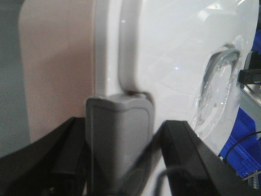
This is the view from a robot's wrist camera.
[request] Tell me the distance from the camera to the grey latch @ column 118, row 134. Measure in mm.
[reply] 86 mm.
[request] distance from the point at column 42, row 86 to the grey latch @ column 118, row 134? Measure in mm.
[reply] 55 mm.
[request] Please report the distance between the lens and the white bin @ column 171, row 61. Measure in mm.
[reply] 116 mm.
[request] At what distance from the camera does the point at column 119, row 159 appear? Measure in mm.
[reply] 93 mm.
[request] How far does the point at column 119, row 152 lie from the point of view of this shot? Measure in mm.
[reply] 91 mm.
